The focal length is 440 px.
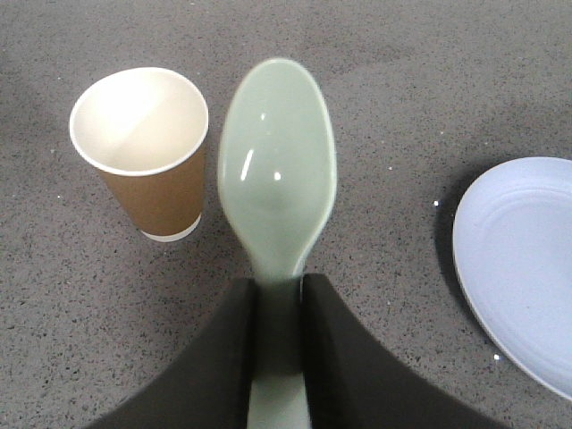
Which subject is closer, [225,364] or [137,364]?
[225,364]

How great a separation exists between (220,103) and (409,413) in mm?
430

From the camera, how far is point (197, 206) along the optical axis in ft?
1.17

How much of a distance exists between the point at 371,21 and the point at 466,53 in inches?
4.74

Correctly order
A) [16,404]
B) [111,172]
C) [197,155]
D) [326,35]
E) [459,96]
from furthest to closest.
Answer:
[326,35] → [459,96] → [16,404] → [197,155] → [111,172]

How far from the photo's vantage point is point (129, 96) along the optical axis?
0.32m

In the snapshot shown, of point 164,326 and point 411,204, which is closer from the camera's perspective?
point 164,326

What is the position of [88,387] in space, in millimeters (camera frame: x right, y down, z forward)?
(-133, 140, 320)

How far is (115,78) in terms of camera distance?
0.30m

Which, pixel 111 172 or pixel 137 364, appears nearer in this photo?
pixel 111 172

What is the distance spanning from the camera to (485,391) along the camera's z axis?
335 mm

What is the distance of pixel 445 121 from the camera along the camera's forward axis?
0.47m

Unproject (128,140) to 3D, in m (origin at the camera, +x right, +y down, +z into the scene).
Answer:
(-0.110, -0.041, 0.336)

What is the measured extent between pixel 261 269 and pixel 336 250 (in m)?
0.28

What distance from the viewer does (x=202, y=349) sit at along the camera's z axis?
0.08 metres

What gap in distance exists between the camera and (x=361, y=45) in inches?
20.67

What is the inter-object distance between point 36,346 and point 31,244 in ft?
0.28

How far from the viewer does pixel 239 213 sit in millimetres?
123

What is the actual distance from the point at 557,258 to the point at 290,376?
369 millimetres

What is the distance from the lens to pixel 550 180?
41.7 centimetres

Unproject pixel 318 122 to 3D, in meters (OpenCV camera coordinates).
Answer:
(0.013, -0.020, 0.122)

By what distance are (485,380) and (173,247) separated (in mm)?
270

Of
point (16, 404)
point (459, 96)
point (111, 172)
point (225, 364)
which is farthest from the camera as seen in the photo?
point (459, 96)
